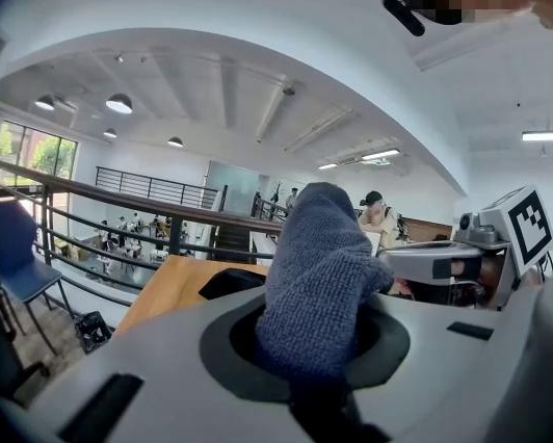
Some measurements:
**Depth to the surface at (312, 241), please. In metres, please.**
0.08

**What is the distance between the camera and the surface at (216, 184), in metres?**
5.63

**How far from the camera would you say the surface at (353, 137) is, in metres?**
3.81

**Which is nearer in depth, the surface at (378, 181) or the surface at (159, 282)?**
surface at (159, 282)

